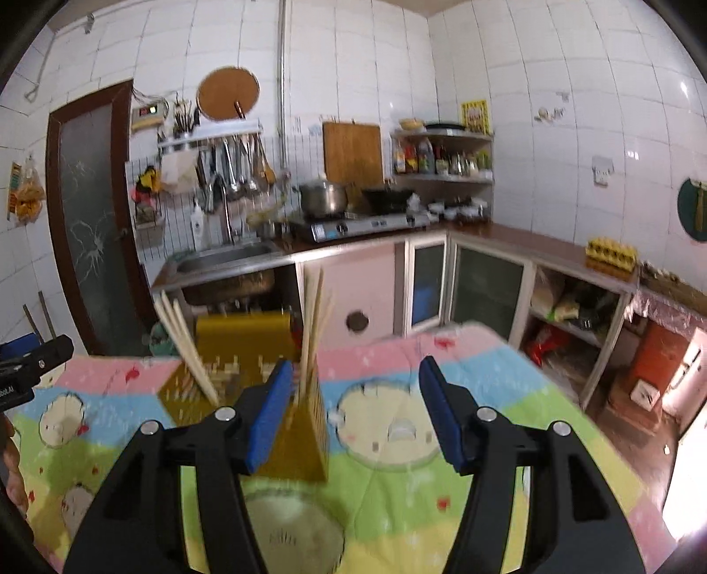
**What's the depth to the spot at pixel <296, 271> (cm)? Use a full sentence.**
The depth of the spot at pixel <296, 271> is 112.7 centimeters.

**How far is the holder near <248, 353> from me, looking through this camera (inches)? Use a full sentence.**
The holder near <248, 353> has a depth from the camera of 10.3 inches.

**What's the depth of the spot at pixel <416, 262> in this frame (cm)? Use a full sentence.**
The spot at pixel <416, 262> lies at roughly 146.4 centimeters from the camera.

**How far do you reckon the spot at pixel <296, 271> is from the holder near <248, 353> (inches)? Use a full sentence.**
As the crow flies, the spot at pixel <296, 271> to the holder near <248, 353> is 35.0 inches.

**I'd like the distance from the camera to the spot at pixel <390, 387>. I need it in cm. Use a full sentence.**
Along the camera's viewing axis, the spot at pixel <390, 387> is 36.5 centimeters out.

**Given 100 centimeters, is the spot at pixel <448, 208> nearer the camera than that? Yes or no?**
No

